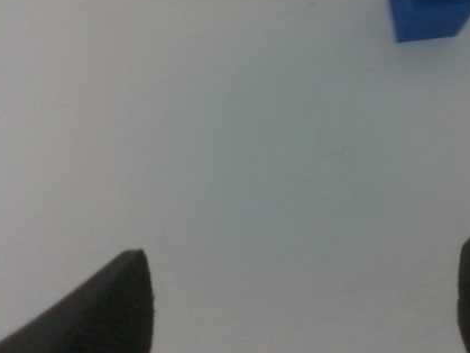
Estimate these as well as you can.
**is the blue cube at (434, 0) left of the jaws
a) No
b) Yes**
a

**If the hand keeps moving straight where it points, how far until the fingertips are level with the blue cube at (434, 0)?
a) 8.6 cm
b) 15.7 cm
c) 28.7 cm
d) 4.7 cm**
c

